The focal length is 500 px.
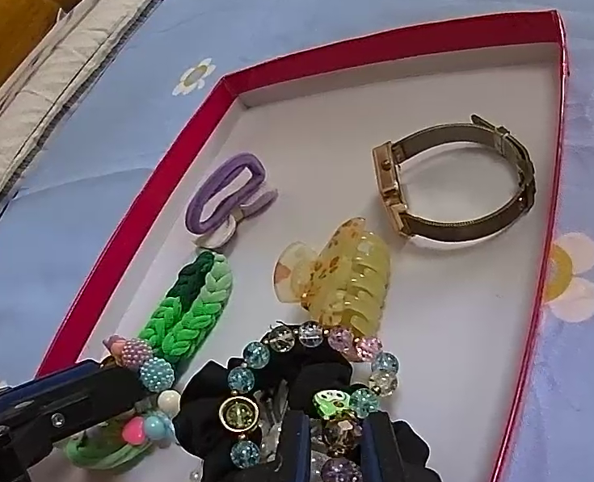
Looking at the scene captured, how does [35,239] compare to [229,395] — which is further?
[35,239]

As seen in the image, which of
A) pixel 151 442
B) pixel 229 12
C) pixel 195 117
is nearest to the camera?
pixel 151 442

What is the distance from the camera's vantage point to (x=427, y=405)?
14.3cm

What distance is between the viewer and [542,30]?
0.198 m

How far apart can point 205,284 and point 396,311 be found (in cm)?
8.9

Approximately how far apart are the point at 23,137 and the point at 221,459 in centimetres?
58.3

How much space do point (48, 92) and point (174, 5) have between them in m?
0.207

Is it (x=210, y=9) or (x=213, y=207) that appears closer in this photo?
(x=213, y=207)

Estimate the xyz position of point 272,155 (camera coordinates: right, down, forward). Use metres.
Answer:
(-0.013, -0.047, 0.272)

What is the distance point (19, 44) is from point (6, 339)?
33.06 inches

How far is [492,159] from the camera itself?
19.0cm

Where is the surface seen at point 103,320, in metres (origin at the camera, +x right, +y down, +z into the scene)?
(-0.103, 0.040, 0.249)

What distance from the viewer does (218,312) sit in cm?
21.6

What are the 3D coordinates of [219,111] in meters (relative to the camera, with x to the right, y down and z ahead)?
(-0.051, -0.085, 0.314)

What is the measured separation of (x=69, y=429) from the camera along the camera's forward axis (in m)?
0.153

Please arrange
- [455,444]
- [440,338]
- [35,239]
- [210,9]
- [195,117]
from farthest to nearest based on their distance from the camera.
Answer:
1. [210,9]
2. [35,239]
3. [195,117]
4. [440,338]
5. [455,444]

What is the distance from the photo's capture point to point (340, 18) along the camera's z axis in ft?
1.097

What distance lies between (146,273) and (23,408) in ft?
0.434

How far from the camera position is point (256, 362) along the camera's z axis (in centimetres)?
15.0

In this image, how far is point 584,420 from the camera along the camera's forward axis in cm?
11.5

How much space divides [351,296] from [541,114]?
0.118 metres

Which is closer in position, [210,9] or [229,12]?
[229,12]

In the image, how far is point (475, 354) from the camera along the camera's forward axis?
0.475 ft
